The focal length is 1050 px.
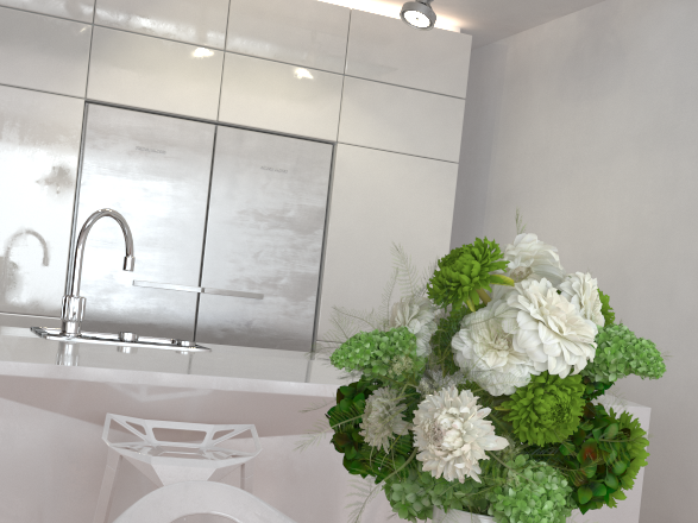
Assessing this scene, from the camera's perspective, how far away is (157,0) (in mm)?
4569

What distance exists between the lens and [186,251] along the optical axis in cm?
463

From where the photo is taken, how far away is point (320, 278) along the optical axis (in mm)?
4881

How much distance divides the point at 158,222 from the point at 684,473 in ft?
7.82

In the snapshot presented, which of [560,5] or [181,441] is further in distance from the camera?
[560,5]

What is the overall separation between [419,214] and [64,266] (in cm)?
165

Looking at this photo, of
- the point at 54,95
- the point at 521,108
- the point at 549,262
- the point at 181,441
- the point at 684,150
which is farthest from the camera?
the point at 521,108

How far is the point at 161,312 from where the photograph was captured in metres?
4.58

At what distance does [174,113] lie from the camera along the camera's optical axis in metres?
4.60

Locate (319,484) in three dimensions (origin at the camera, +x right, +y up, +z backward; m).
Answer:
(-0.08, -0.61, -2.88)

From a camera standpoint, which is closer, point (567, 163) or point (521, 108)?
point (567, 163)

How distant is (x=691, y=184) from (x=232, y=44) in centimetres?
205

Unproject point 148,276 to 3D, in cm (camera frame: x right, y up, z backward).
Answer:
(-86, -7, -456)

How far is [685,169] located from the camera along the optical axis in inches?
156

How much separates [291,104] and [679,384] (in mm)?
2105

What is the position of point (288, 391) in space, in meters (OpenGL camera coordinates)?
(-0.16, -0.34, -2.77)

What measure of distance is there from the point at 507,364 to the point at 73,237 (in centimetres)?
376

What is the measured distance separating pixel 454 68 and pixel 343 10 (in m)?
0.62

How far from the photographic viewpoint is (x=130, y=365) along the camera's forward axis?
2690 mm

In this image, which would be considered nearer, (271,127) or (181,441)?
(181,441)

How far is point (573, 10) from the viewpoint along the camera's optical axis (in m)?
4.77

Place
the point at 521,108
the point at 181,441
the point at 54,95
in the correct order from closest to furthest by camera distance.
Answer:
the point at 181,441 → the point at 54,95 → the point at 521,108

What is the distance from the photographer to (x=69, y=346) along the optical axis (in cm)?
291
